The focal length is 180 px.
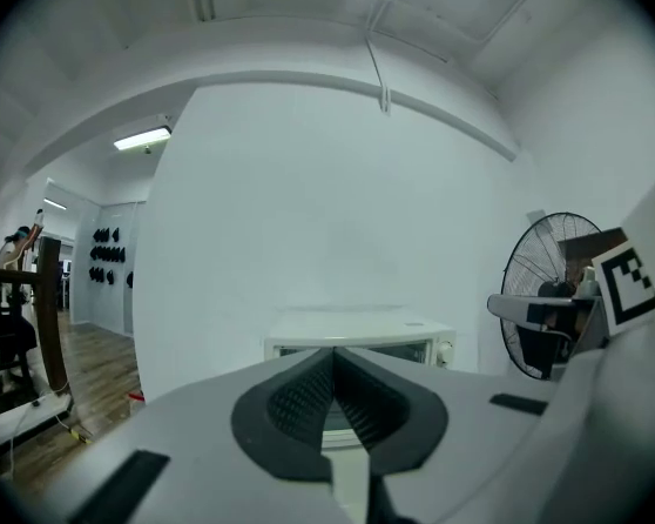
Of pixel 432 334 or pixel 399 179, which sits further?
pixel 399 179

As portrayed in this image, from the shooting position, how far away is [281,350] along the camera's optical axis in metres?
0.315

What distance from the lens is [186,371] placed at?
47.2 centimetres

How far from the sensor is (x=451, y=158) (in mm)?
769

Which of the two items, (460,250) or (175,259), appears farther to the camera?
(460,250)

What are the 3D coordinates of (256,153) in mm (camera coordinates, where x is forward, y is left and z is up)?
(598, 277, 424)

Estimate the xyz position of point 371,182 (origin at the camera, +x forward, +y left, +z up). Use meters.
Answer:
(0.660, -0.176, 0.317)

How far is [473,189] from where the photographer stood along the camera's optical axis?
770mm

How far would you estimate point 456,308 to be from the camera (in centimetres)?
66.5

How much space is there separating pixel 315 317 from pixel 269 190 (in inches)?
18.14

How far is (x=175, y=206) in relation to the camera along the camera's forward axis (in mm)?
528

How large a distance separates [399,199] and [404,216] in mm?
77

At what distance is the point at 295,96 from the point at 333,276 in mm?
865

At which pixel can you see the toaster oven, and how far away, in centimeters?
(416, 343), 34.1 centimeters

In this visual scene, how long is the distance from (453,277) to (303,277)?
638 mm

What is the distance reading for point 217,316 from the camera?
1.705ft

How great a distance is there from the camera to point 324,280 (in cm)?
59.1

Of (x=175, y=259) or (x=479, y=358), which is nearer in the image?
(x=175, y=259)
